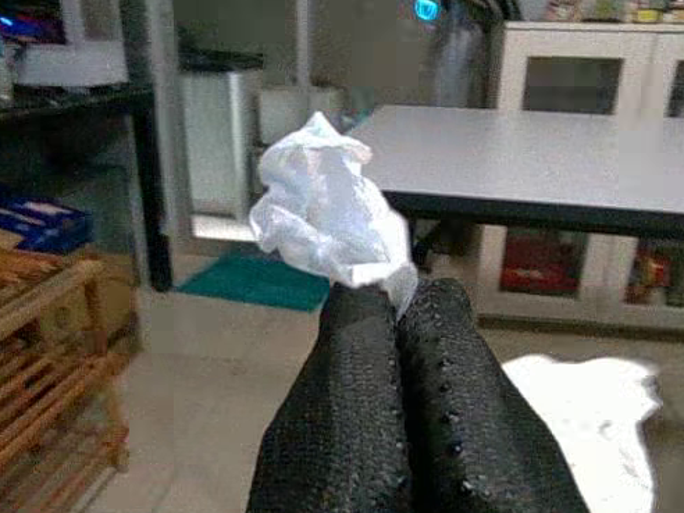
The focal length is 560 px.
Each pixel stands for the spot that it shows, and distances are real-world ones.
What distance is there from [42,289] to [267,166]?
36.51 inches

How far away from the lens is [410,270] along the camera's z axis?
0.089 metres

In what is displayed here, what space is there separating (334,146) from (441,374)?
4.8cm

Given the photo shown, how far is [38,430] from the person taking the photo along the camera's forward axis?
0.865 m

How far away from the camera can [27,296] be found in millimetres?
875

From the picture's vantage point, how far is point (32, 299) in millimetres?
878

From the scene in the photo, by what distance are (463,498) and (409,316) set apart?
0.029 meters

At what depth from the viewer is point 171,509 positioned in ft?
3.393

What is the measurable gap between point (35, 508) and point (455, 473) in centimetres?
118.5

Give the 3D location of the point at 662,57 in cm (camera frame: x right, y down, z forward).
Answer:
(77.7, -48.3, 135.2)

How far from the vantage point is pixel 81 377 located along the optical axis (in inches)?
38.80

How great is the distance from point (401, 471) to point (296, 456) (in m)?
0.011

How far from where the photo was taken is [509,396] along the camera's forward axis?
0.067 m

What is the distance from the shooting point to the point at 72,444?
3.748 ft

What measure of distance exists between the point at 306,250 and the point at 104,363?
1025 mm

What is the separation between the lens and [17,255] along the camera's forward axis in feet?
3.166

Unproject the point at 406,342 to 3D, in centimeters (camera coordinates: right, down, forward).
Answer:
(0.9, 1.2, 7.7)

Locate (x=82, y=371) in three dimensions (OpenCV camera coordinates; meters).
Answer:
(-0.455, 0.202, 0.994)
